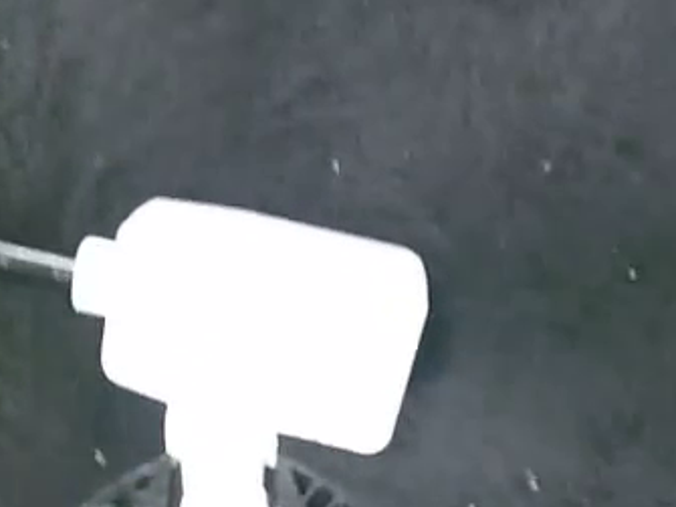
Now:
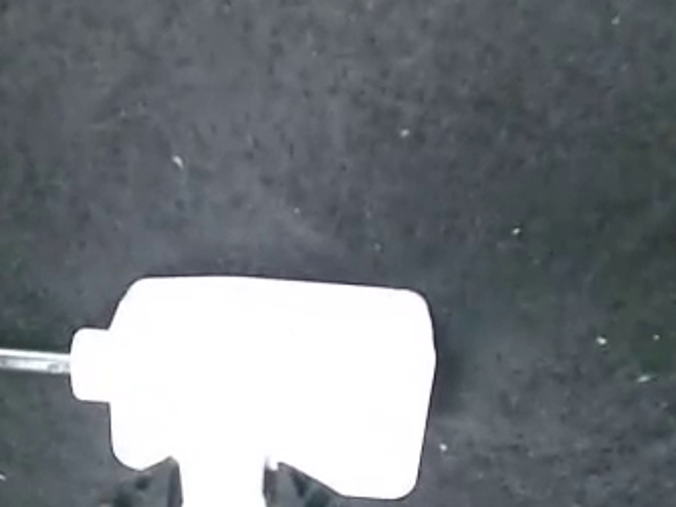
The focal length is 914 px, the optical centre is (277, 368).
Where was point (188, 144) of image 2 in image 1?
[348, 151]
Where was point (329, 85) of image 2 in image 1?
[485, 113]
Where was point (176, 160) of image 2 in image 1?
[334, 165]
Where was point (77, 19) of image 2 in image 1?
[273, 26]
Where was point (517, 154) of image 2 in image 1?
[645, 197]
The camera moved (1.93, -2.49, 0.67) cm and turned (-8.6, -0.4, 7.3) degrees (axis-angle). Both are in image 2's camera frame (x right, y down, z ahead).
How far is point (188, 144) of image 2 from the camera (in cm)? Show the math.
In image 1: (348, 151)
Lens distortion: small
Corrected for the turn = (348, 151) rotated by (8.6, 0.4, -7.3) degrees = (320, -8)
Shift in y = -8 - 144 = -152 px
Pixels from centre = -8 - 368 = -376 px
Depth = (focal length * move down - pixels from centre * move ahead) / shift = (914 * (-2.49) - (-376) * 0.67) / (-152) = (-2275.86 - (-251.92)) / (-152) = -2023.94 / (-152) = 13.3 cm
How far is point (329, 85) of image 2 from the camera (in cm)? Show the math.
In image 1: (485, 113)
Lens distortion: small
Corrected for the turn = (485, 113) rotated by (8.6, 0.4, -7.3) degrees = (459, -70)
Shift in y = -70 - 85 = -155 px
Pixels from centre = -70 - 368 = -438 px
Depth = (focal length * move down - pixels from centre * move ahead) / shift = (914 * (-2.49) - (-438) * 0.67) / (-155) = (-2275.86 - (-293.46)) / (-155) = -1982.4 / (-155) = 12.8 cm
